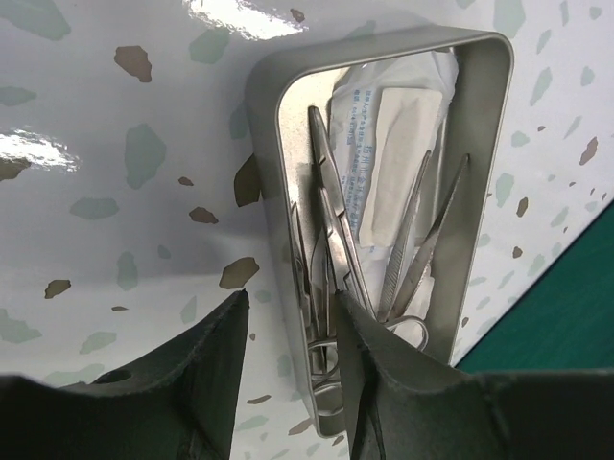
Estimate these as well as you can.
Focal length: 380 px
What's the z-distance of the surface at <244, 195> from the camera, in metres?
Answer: 0.144 m
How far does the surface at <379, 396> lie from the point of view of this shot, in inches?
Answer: 2.4 in
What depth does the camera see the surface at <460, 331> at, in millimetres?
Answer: 267 mm
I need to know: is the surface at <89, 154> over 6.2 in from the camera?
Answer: no
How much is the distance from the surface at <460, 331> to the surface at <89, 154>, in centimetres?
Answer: 25.0 cm
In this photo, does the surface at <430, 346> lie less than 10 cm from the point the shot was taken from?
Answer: no
